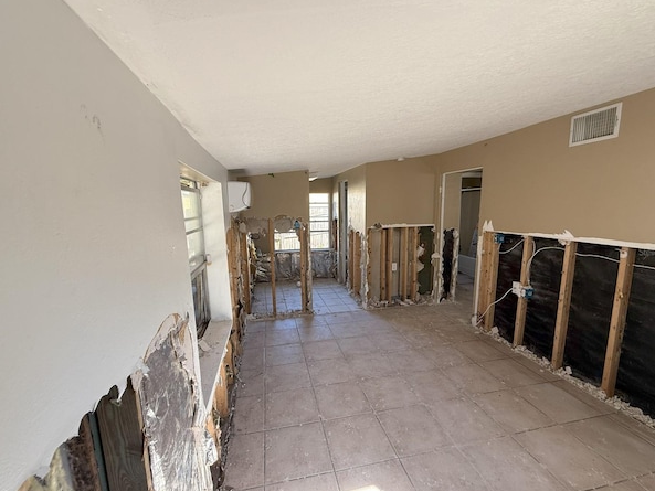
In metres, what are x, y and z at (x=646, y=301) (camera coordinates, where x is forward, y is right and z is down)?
(2.41, 2.66, 0.47)

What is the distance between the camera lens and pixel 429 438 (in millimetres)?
2345

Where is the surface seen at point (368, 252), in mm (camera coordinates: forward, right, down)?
(5293, 746, 130)

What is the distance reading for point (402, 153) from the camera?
446 cm

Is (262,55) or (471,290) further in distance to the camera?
(471,290)

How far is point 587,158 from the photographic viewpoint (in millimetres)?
2746

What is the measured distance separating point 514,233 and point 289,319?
3.51 metres

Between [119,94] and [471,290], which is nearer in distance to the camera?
[119,94]

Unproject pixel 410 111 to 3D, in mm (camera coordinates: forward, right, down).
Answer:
(2123, 600, -963)

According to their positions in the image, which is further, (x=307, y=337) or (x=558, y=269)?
(x=307, y=337)

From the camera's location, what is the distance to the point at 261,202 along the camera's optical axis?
4.97 m

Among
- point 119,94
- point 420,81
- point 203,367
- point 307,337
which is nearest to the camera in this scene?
point 119,94

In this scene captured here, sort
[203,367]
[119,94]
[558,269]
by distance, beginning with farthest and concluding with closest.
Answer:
[558,269], [203,367], [119,94]

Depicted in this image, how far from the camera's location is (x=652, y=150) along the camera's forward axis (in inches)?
89.6

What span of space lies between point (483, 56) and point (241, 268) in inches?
156

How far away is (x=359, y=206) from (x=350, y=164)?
0.80 m

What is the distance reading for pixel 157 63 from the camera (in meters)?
0.97

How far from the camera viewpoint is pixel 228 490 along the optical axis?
1.96m

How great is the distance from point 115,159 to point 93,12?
13.5 inches

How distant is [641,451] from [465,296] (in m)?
3.71

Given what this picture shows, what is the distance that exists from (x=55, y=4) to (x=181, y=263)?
104 centimetres

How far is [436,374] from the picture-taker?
320cm

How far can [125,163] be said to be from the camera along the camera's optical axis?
0.91 m
